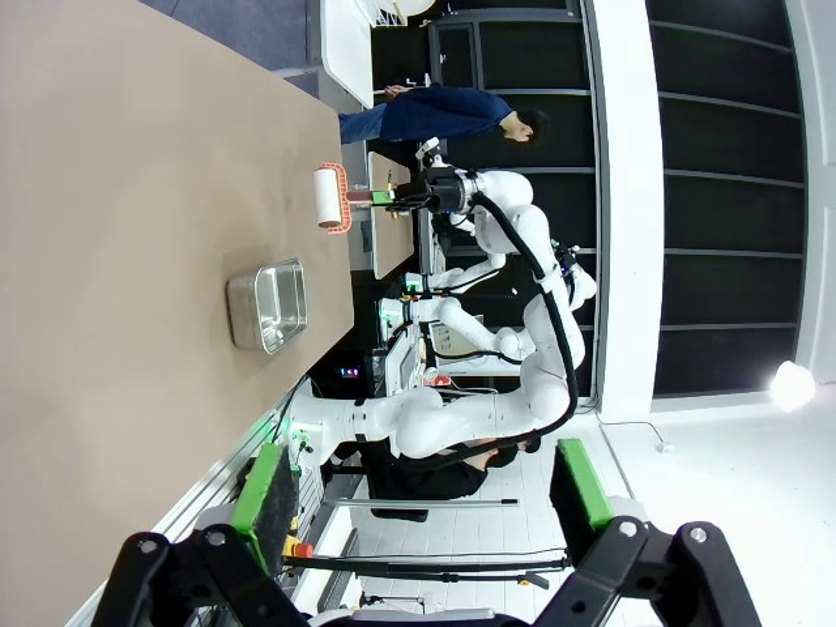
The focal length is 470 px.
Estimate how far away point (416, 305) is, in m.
2.29
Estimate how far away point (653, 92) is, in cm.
343.0
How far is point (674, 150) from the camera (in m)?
3.60
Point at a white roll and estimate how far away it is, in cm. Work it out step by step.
Pixel: (327, 186)
Edges: (325, 168), (330, 227)
Apparent span = √((330 − 325)² + (227 − 168)²) = 59 px
Actual span ≈ 10.8 cm
Distance = focal length × actual span ÷ apparent span = 470 × 10.8 ÷ 59 = 86.0 cm
